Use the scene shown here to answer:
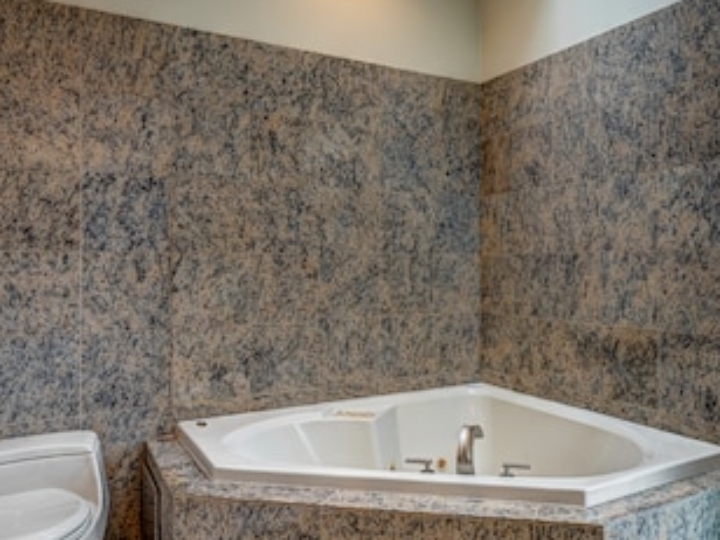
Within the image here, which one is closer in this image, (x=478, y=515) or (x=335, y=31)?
(x=478, y=515)

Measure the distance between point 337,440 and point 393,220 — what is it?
1.05 meters

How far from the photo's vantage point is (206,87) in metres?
2.93

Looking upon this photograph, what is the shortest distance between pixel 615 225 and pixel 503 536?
1.38 metres

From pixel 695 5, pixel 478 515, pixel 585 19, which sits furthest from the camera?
pixel 585 19

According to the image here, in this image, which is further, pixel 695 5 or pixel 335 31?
pixel 335 31

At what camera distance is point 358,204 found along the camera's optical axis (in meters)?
3.19

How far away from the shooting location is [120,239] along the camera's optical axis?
2811 millimetres

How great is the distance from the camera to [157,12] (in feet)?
9.38

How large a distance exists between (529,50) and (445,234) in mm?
978

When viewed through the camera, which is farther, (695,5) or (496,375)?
(496,375)

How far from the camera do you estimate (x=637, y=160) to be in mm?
2544

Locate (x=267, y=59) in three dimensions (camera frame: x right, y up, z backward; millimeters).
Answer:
(-371, 906, -3021)

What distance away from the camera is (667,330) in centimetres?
242

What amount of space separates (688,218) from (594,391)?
33.6 inches

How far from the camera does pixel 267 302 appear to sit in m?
3.03

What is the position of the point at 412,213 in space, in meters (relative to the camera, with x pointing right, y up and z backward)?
(0.27, 0.27, -3.31)

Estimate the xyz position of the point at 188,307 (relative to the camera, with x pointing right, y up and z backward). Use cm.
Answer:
(-66, -15, -291)

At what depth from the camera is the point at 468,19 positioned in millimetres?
3463

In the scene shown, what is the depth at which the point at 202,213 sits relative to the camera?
293 centimetres

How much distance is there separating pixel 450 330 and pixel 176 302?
129 centimetres

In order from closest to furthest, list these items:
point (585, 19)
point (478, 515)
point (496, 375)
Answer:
point (478, 515), point (585, 19), point (496, 375)

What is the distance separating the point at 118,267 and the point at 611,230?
1.95 m
